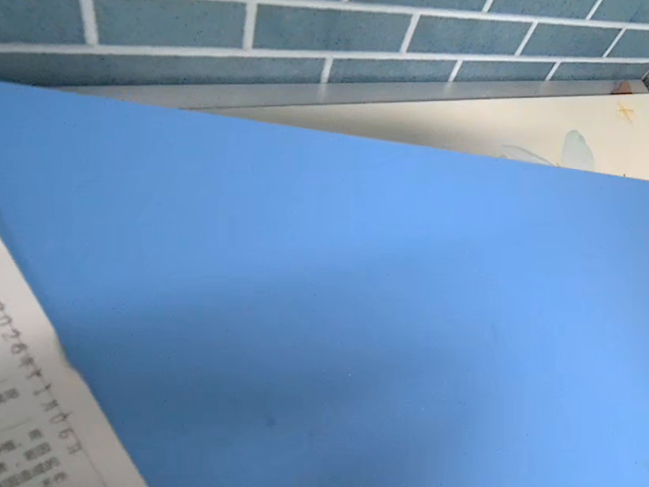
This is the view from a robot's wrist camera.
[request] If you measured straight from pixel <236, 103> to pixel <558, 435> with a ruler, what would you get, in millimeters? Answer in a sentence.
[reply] Between pixel <236, 103> and pixel <558, 435>, the distance is 326 millimeters.
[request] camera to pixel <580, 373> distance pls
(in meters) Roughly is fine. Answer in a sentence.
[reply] Relative to the camera, pixel <580, 373> sits at a depth of 0.17 meters.
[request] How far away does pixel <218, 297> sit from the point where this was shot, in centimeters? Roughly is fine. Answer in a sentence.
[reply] The camera is separated from pixel <218, 297> by 16 centimeters.
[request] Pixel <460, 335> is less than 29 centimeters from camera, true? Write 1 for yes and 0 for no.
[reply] 1
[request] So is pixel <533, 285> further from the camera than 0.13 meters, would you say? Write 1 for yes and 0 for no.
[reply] 1
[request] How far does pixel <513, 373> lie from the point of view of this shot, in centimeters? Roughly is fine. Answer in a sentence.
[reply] The range from the camera to pixel <513, 373> is 17 centimeters.
